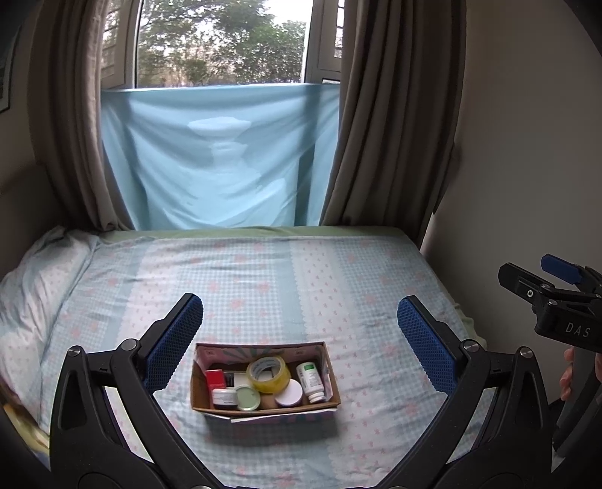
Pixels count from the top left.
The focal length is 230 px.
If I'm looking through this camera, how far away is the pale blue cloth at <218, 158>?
99.8 cm
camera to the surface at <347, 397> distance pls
46.9 cm
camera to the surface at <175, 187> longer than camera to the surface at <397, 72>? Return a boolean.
true
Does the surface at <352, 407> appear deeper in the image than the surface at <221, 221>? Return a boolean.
false
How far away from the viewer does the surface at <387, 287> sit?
78.8 cm
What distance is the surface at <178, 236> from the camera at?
90.3 cm
